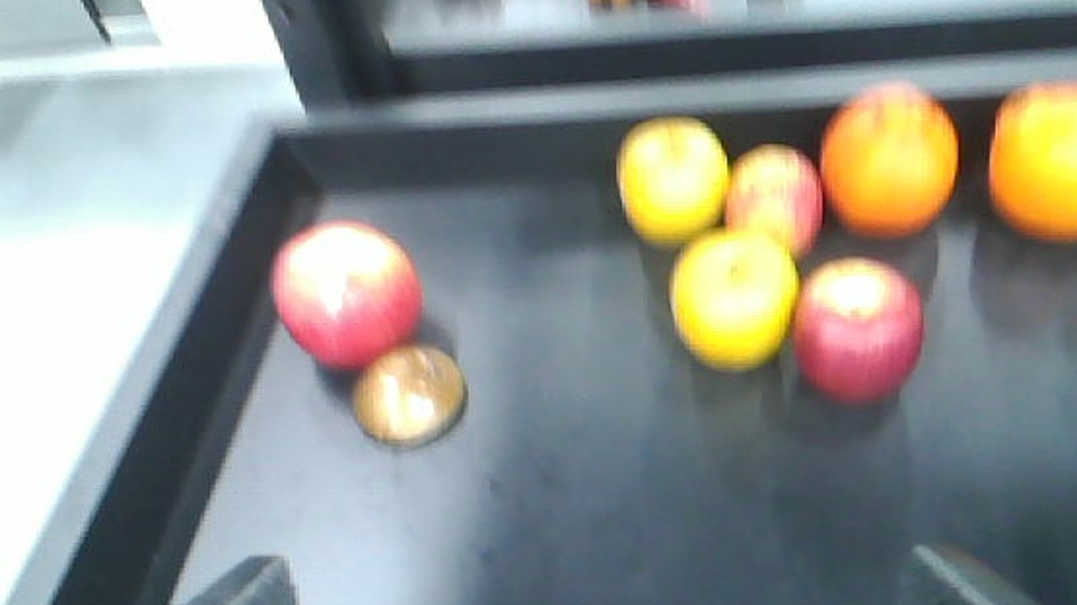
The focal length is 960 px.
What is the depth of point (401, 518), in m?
0.57
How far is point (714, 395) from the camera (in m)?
0.62
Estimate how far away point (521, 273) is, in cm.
71.3
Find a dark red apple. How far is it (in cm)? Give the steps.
Pixel: (347, 290)
Opposite edges: (309, 230), (384, 350)
Apparent size = √((384 - 309)² + (350 - 230)²) = 142 px
True size ≈ 9.7 cm
Distance = focal length × true size / apparent size = 960 × 9.7 / 142 = 65.6 cm
